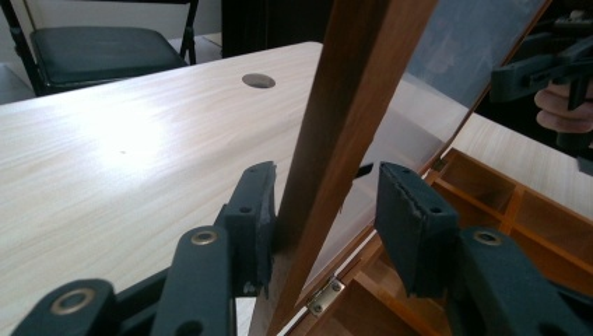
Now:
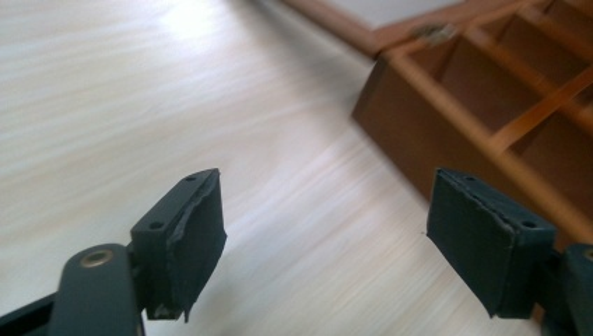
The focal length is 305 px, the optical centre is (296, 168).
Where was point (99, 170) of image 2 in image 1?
out of view
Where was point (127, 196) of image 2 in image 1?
out of view
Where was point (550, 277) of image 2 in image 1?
on the gripper
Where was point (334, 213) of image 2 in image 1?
out of view
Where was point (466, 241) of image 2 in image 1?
on the gripper
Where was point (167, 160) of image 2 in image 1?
out of view
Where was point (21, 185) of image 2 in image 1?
out of view
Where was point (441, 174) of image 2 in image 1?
on the gripper
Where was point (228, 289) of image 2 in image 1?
out of view
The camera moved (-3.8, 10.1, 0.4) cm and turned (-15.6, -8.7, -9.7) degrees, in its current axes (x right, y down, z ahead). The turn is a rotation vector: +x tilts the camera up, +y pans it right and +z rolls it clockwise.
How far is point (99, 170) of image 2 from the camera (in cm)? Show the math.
Same point in image 1: out of view, so can't triangulate
Depth ≈ 14.6 cm
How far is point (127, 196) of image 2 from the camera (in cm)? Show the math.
Same point in image 1: out of view, so can't triangulate
Depth ≈ 14.2 cm
